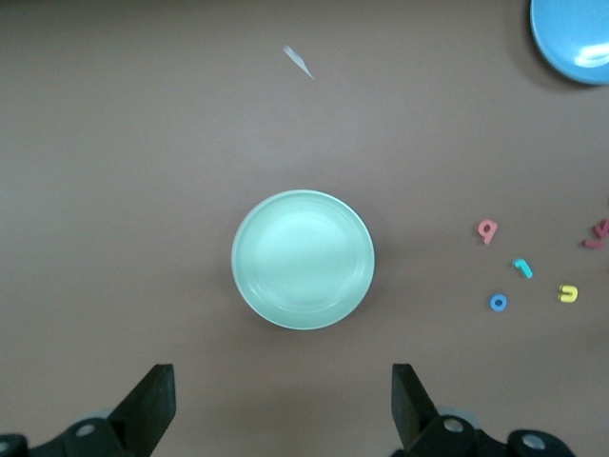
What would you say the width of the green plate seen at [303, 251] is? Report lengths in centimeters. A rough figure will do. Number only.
20
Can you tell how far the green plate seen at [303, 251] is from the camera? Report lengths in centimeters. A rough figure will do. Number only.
53
